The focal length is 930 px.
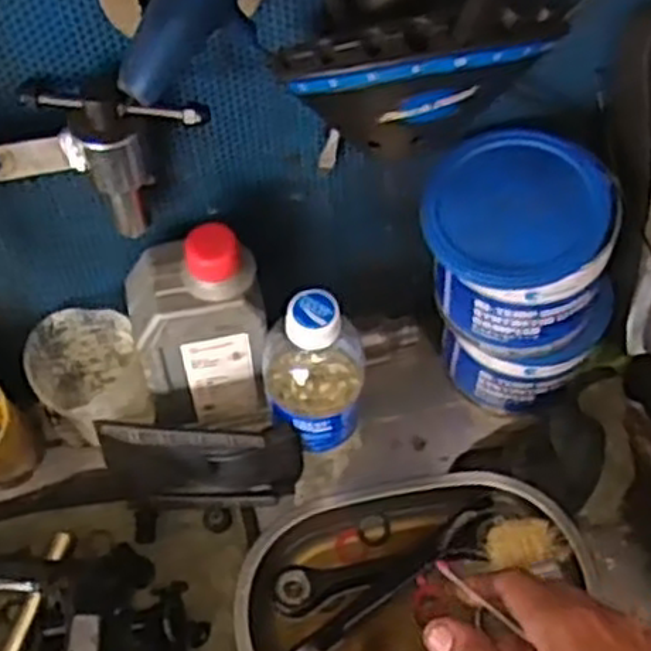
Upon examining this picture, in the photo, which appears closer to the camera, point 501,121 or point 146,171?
point 146,171

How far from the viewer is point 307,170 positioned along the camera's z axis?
55.1cm

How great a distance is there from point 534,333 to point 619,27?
0.17 meters

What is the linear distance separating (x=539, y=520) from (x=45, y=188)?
36.5cm

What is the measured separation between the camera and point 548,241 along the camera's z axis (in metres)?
0.51

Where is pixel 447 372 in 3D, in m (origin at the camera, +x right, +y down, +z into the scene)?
(0.089, 0.035, 0.679)

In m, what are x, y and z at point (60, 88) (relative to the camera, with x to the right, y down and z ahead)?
(-0.130, -0.116, 0.463)

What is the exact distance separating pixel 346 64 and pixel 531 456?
0.29 metres

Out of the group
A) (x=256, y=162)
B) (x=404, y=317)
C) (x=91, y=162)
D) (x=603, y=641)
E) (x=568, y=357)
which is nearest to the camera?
(x=603, y=641)

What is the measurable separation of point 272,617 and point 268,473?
90mm

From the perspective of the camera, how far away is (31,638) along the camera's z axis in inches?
22.39

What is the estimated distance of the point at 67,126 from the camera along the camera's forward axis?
467 millimetres

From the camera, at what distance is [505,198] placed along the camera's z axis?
52.4 cm

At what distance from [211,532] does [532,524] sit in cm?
20.9

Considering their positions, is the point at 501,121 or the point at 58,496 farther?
the point at 58,496

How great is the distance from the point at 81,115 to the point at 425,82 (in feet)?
0.56

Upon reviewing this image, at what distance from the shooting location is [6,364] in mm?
578

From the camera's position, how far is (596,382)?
0.62m

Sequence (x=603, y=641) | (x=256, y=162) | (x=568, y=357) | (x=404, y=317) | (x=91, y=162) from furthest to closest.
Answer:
(x=404, y=317) > (x=568, y=357) > (x=256, y=162) > (x=91, y=162) > (x=603, y=641)

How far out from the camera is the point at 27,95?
1.516 feet

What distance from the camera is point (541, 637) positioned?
0.43m

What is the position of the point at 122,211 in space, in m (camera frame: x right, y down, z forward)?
(-0.112, -0.062, 0.515)

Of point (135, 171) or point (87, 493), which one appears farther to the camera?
point (87, 493)
